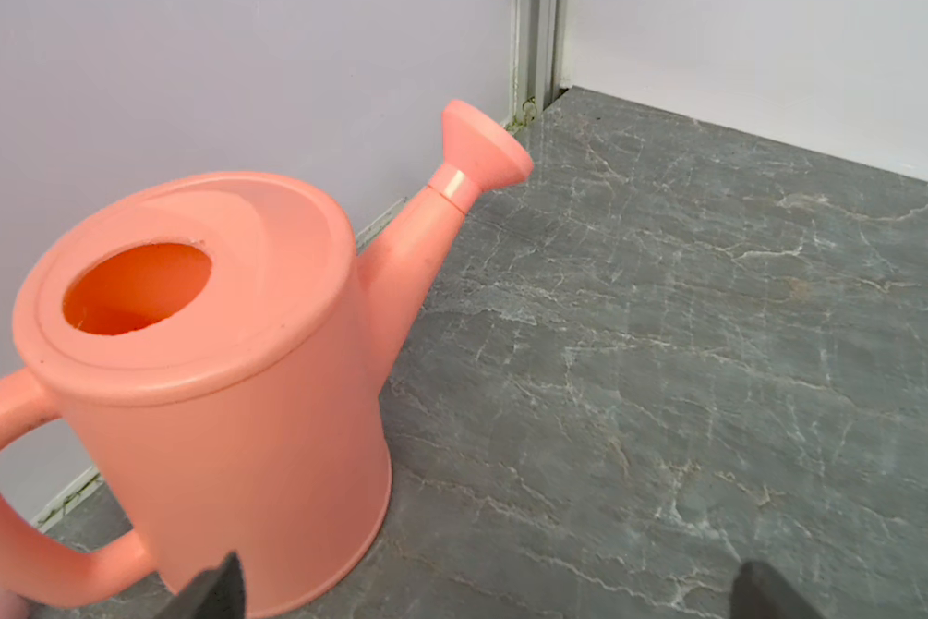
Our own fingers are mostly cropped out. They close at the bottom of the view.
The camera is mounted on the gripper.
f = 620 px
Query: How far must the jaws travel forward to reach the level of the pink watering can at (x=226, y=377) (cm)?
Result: 6.7
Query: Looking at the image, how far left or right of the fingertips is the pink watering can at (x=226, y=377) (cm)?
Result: left by 6.0
